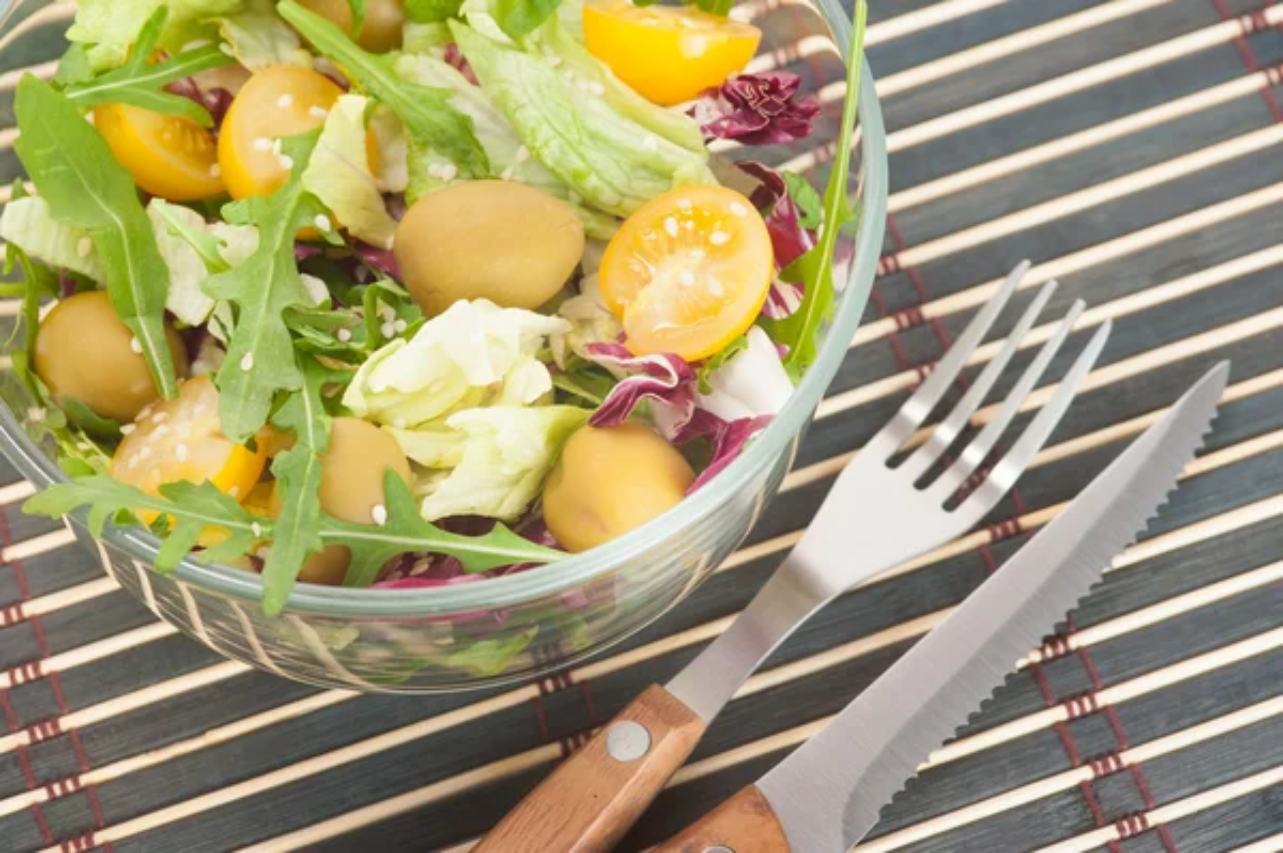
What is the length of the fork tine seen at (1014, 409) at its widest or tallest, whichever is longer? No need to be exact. It's about 4 centimeters long.
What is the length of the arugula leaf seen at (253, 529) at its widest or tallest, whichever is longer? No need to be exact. It's about 8 centimeters long.
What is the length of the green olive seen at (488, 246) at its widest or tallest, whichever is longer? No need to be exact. It's about 3 centimeters long.
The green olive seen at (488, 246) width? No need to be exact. I'd estimate 2 centimeters.
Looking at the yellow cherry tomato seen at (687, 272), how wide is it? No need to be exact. Something like 3 centimeters.
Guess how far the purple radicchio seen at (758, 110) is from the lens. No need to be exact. Approximately 37 centimeters.
